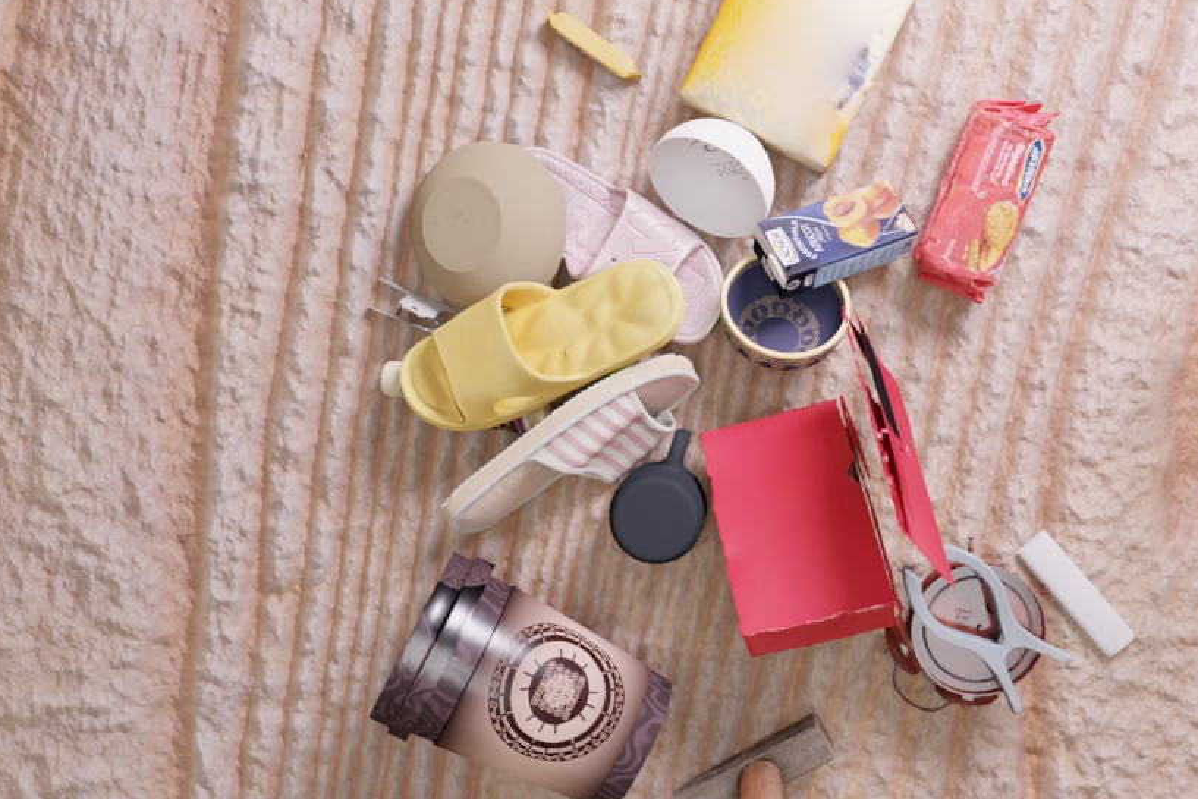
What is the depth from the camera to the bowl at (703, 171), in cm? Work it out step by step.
Opposite edges: (648, 178), (774, 178)
True span across the line of sight: about 10.9 cm
Apparent span = 774 - 648 = 126 px
Focal length: about 1350 px
Depth = focal length * true span / apparent span = 1350 * 10.9 / 126 = 116.8 cm
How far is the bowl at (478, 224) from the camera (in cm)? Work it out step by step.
Opposite edges: (475, 142), (474, 303)
True span across the line of sight: about 14.1 cm
Apparent span = sqrt((475 - 474)^2 + (303 - 142)^2) = 161 px
Depth = focal length * true span / apparent span = 1350 * 14.1 / 161 = 118.2 cm
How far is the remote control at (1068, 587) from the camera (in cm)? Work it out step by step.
Opposite edges: (1027, 540), (1124, 649)
True span across the line of sight: about 13.3 cm
Apparent span = sqrt((1124 - 1027)^2 + (649 - 540)^2) = 146 px
Depth = focal length * true span / apparent span = 1350 * 13.3 / 146 = 123.0 cm
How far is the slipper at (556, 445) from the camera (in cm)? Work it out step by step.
Opposite edges: (452, 533), (695, 371)
True span across the line of sight: about 26.0 cm
Apparent span = sqrt((695 - 452)^2 + (533 - 371)^2) = 292 px
Depth = focal length * true span / apparent span = 1350 * 26.0 / 292 = 120.2 cm
